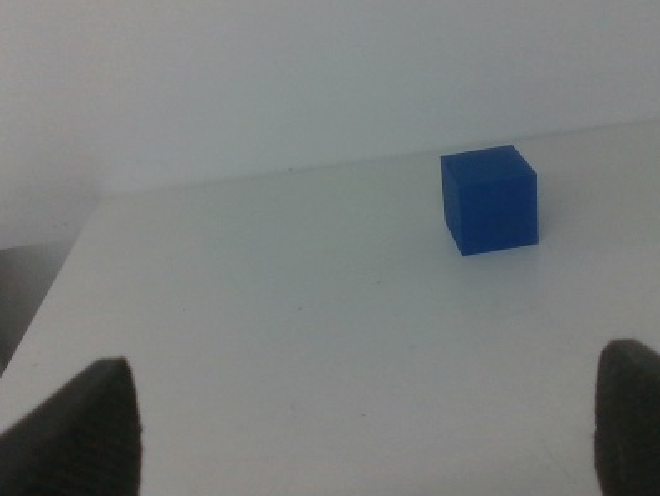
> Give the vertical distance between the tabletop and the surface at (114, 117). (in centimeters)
About 7.3 centimeters.
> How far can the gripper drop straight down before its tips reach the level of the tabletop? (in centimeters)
About 17.9 centimeters.
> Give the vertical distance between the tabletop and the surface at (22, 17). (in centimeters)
About 16.4 centimeters.
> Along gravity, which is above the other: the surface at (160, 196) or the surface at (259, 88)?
The surface at (259, 88).
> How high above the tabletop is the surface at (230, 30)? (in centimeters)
About 13.0 centimeters.
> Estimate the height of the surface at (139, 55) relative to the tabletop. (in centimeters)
About 12.2 centimeters.
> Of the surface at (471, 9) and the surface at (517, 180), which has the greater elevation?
The surface at (471, 9).
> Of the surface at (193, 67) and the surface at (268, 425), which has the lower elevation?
The surface at (268, 425).
